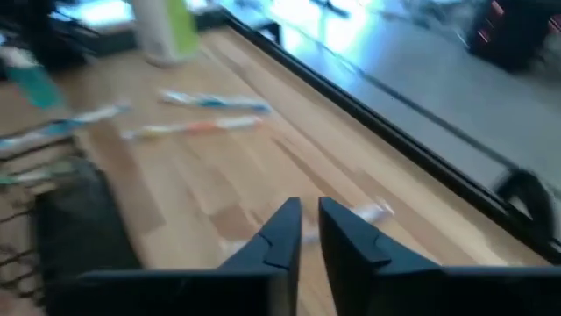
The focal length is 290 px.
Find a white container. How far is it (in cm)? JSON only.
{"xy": [164, 18], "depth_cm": 49.8}
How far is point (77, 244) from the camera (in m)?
0.294
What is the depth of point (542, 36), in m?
2.091
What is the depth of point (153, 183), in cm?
36.2
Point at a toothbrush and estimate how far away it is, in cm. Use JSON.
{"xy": [209, 101], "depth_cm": 48.2}
